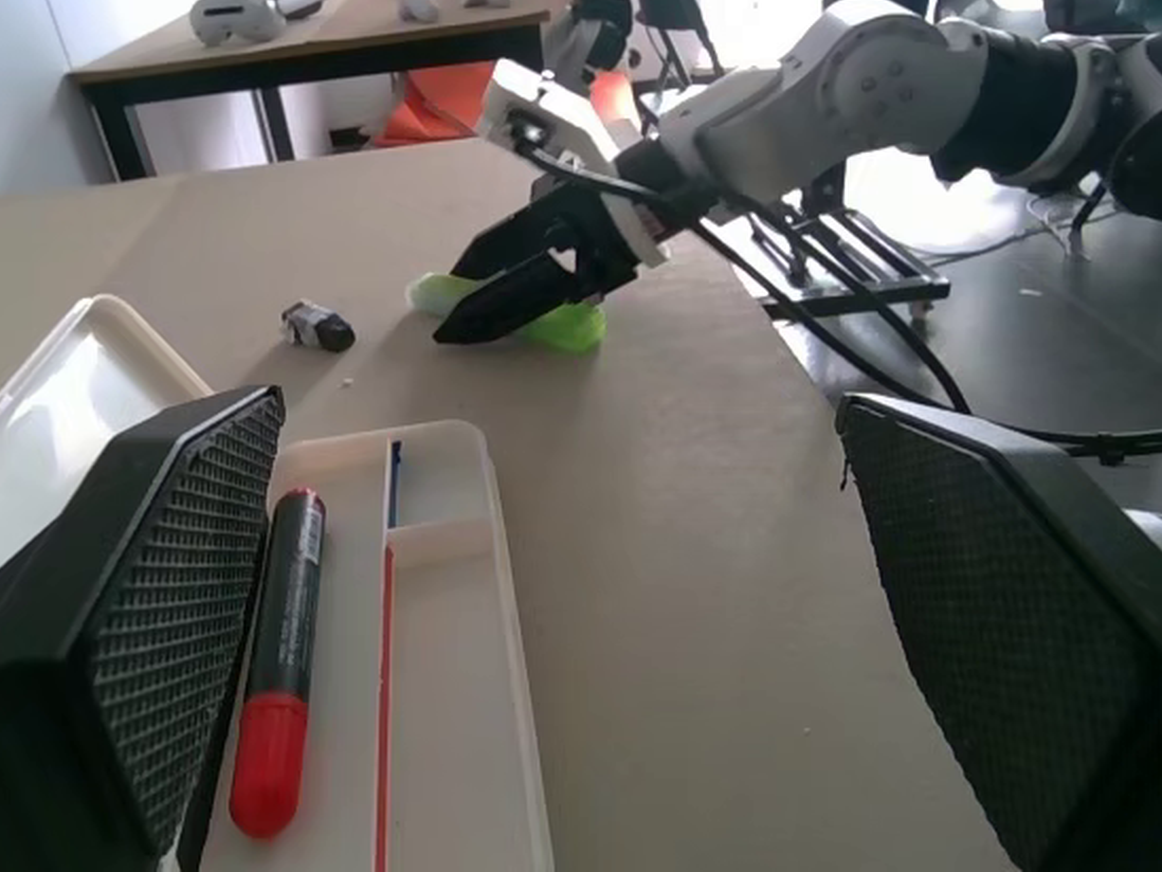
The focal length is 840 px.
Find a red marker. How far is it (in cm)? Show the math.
Location: (267, 767)
Endpoints: (251, 659), (310, 667)
Size in the image = sqrt((310 - 251)^2 + (667 - 659)^2) = 60 px
Physical size: about 1.7 cm
Distance = focal length * physical size / size in the image = 840 * 1.7 / 60 = 23.8 cm
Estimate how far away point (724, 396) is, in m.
0.38
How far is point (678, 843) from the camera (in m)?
0.20
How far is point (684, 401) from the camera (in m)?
0.38
